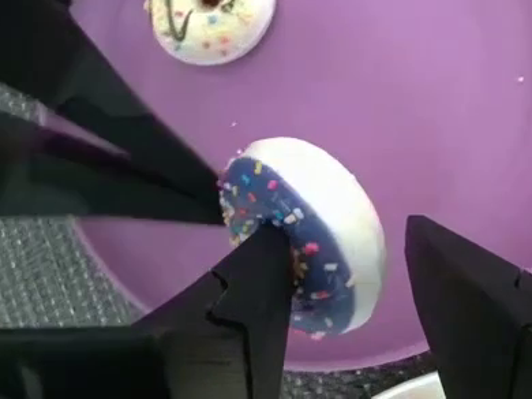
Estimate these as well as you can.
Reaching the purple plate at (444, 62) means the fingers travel 0.03m to the right, 0.03m up and 0.05m forward.
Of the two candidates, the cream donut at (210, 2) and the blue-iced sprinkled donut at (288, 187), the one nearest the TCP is the blue-iced sprinkled donut.
